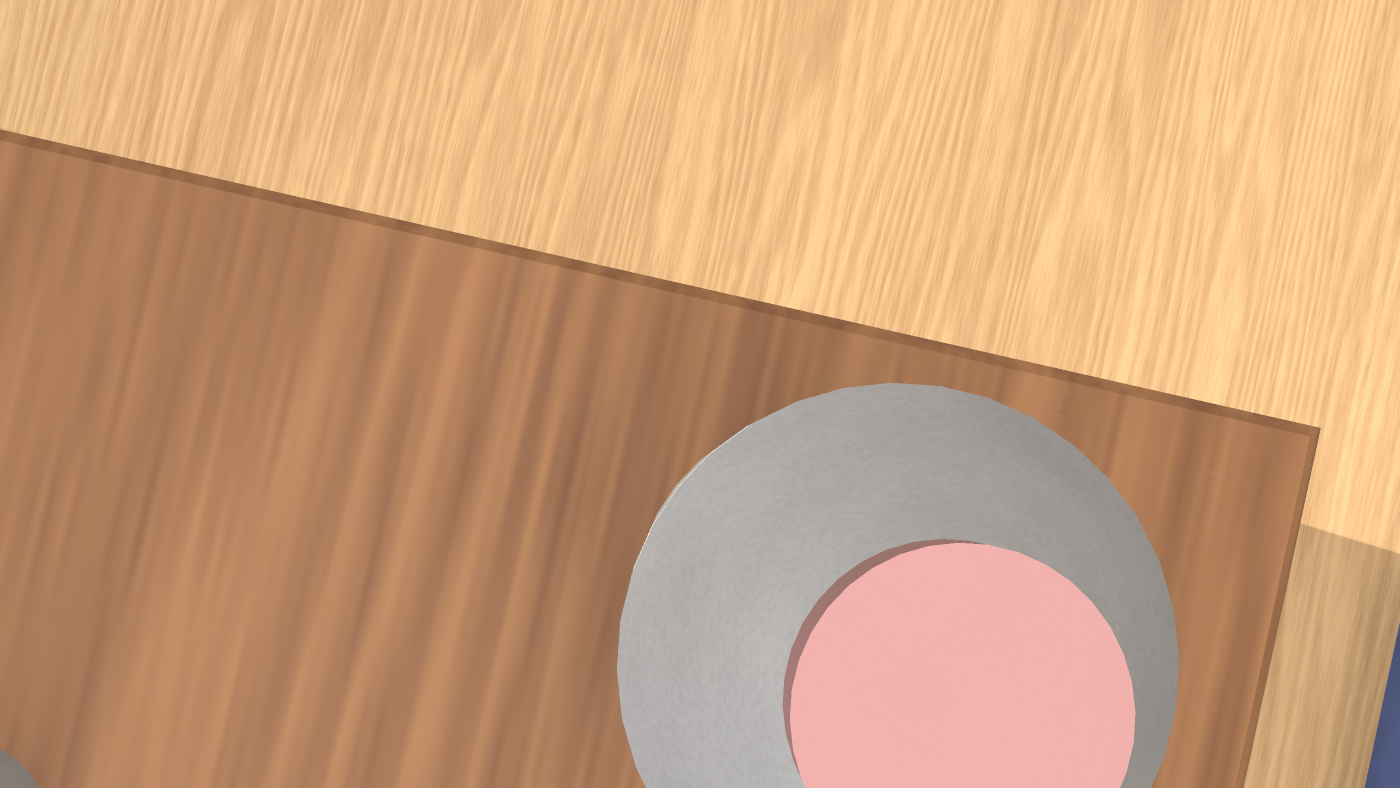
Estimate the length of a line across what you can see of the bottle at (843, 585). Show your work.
Actual size ≈ 5.9 cm
Edges: (629, 585), (1166, 585)
Size in the image = 1166 - 629 = 537 px
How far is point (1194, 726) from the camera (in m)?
0.385
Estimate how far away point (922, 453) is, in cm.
24.0
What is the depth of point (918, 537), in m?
0.223
